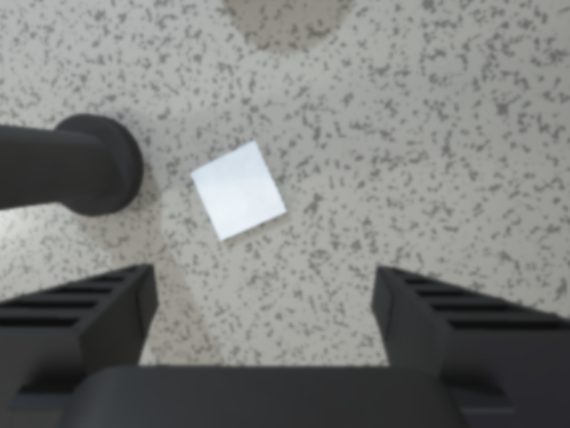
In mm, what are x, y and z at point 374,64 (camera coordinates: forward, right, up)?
(306, 67, 112)

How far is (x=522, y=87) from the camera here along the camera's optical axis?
0.948ft

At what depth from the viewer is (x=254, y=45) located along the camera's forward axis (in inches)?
12.66

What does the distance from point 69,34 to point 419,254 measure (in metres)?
0.355

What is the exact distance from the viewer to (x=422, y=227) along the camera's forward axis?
0.312 metres

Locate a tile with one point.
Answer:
(238, 190)

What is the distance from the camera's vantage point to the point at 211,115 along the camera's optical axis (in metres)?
0.335

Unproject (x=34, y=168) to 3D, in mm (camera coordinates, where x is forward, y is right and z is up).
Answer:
(250, -161, 28)

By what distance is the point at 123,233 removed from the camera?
0.363 m

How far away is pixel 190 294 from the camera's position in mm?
357

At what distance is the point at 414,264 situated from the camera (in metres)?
0.316

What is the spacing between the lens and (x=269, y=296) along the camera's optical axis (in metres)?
0.343
